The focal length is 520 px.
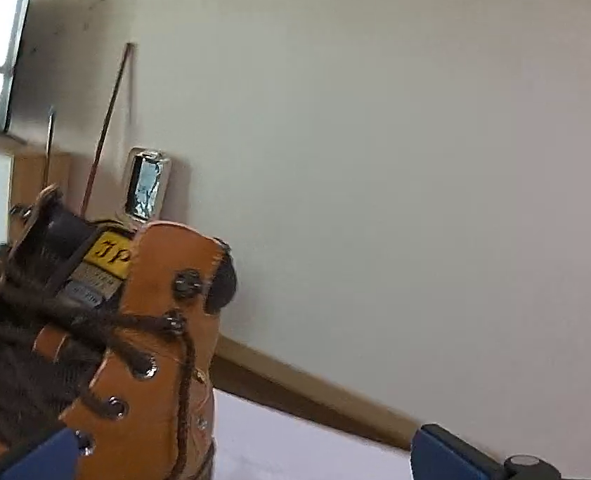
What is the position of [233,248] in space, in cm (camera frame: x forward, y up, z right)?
(177.3, -2.8, -20.9)

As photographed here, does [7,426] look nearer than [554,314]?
Yes

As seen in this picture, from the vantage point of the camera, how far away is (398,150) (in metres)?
1.49

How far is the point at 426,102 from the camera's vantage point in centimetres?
143.1

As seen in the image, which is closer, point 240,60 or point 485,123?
point 485,123

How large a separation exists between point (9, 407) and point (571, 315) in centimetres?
141.8

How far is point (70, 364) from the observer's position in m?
0.22

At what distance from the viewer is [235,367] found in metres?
1.80

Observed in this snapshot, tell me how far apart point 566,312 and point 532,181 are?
36.7cm

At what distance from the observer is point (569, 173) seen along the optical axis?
1266 mm

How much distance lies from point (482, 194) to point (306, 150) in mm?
549

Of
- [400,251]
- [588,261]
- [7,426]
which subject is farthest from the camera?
[400,251]

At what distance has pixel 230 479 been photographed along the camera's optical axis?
0.33 metres

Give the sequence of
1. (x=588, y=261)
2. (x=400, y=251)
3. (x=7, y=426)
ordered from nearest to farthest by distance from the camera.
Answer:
(x=7, y=426) → (x=588, y=261) → (x=400, y=251)

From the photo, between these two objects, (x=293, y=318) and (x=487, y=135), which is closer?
(x=487, y=135)

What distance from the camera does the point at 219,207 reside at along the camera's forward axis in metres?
1.78

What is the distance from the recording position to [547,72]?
4.133ft

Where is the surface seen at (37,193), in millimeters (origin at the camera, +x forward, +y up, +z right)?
(1960, 216, -1046)

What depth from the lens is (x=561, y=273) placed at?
130.3cm

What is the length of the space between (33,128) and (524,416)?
2279 millimetres

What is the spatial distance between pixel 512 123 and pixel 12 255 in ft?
4.43

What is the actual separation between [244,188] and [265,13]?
59.7 cm

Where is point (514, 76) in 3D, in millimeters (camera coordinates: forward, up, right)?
(1306, 461, 605)
